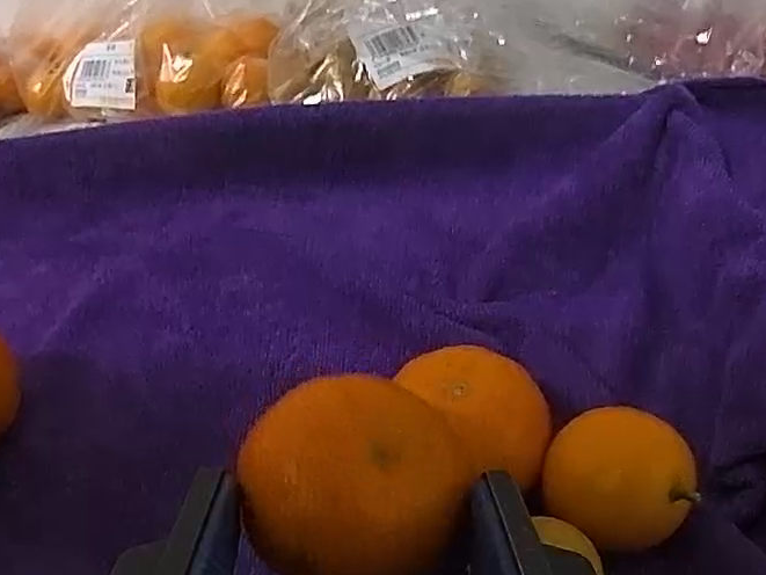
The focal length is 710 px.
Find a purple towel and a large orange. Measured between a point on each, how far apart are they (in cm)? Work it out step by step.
Purple towel: pixel (169, 274), depth ≈ 24.2 cm
Large orange: pixel (356, 478), depth ≈ 10.5 cm
Offset in the image plane ≈ 7.5 cm
Depth offset = 24.2 − 10.5 = 13.7 cm
Straight-line distance = √(offset in the image plane² + depth offset²) = √(7.5² + 13.7²) = 15.6 cm
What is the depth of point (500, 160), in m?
0.249
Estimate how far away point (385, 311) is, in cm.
20.7
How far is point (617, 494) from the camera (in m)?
0.130
